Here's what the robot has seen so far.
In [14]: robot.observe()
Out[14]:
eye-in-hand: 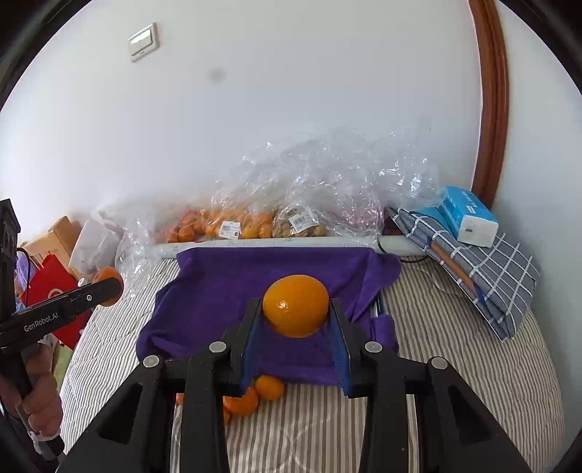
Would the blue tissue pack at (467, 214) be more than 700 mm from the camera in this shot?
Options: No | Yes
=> No
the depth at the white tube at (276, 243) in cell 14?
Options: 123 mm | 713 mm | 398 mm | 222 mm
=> 398 mm
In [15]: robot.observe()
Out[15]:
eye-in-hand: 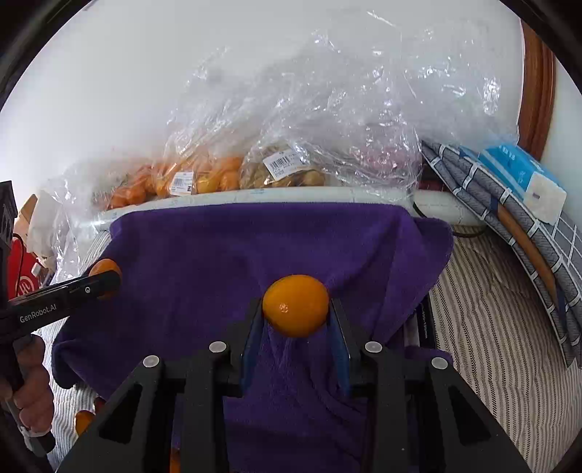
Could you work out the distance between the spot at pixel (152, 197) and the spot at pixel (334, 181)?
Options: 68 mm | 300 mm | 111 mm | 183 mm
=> 300 mm
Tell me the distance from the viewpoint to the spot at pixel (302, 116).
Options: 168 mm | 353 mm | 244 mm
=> 244 mm
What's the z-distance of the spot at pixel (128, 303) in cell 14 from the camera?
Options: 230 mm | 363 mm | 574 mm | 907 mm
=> 363 mm
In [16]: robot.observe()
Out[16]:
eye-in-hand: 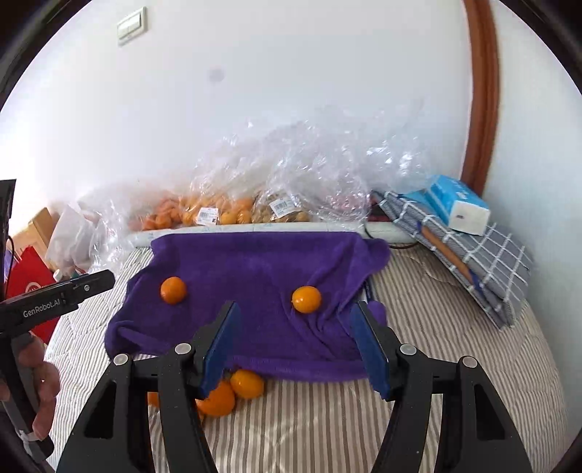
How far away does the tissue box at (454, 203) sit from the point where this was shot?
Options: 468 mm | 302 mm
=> 302 mm
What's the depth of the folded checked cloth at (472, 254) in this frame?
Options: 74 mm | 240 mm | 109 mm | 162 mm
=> 240 mm
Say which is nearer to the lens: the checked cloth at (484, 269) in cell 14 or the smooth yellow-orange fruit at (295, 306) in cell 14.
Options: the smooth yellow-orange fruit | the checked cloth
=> the smooth yellow-orange fruit
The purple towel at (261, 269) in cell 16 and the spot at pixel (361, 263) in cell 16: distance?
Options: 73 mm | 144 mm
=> 144 mm
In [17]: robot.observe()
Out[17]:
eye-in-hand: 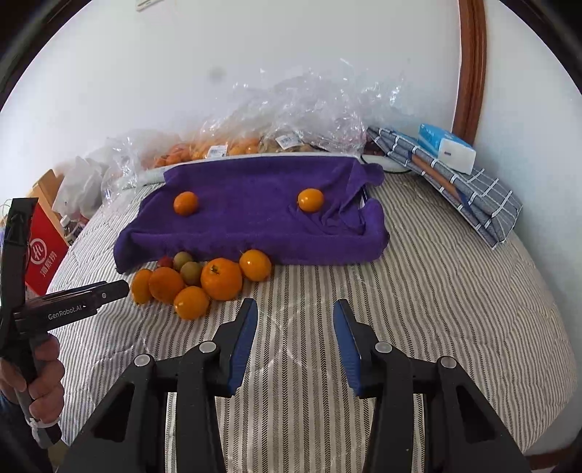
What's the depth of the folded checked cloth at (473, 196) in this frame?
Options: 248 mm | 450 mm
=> 248 mm
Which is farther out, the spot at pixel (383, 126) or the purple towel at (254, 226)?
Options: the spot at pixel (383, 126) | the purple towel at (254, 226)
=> the spot at pixel (383, 126)
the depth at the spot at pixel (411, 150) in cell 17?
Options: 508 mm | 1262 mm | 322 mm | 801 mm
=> 322 mm
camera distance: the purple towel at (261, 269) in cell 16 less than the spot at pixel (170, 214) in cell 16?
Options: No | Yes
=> Yes
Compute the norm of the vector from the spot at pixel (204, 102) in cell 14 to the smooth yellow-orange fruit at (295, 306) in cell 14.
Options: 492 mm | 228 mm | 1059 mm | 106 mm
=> 492 mm
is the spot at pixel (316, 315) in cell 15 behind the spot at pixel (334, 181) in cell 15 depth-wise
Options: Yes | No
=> No
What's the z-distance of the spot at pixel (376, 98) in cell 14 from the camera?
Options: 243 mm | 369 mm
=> 369 mm
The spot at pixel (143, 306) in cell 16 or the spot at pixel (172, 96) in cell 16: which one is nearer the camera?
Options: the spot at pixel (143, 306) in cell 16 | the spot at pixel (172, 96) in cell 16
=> the spot at pixel (143, 306) in cell 16
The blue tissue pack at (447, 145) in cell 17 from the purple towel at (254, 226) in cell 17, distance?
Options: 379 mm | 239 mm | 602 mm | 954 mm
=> 379 mm
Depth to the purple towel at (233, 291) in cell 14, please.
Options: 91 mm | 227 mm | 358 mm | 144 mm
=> 358 mm
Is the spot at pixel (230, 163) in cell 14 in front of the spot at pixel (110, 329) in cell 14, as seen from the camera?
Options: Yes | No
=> No
